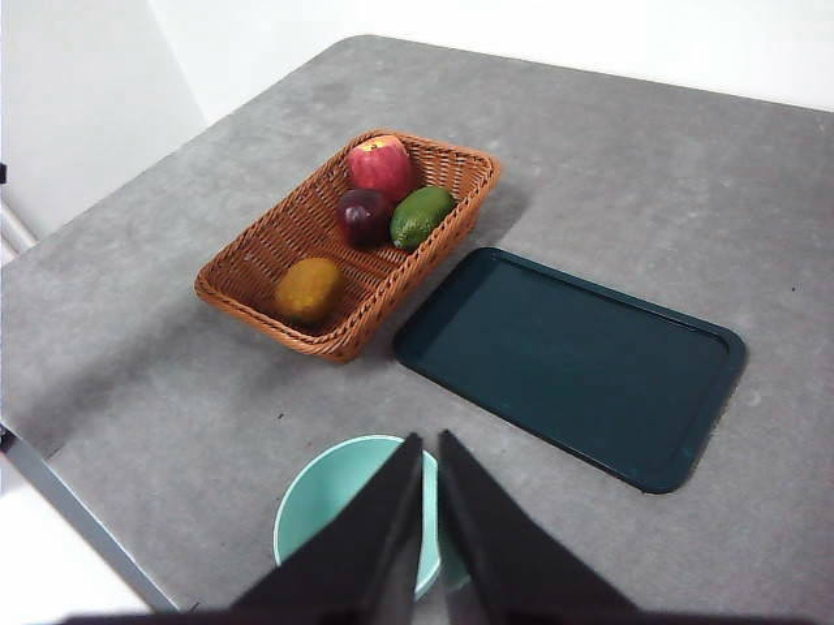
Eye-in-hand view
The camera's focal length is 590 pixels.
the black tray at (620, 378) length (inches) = 10.5
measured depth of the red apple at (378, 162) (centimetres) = 62.2
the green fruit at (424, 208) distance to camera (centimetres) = 57.9
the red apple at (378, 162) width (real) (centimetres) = 6.7
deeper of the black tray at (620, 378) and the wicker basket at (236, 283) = wicker basket
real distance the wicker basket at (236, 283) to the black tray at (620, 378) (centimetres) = 37.5
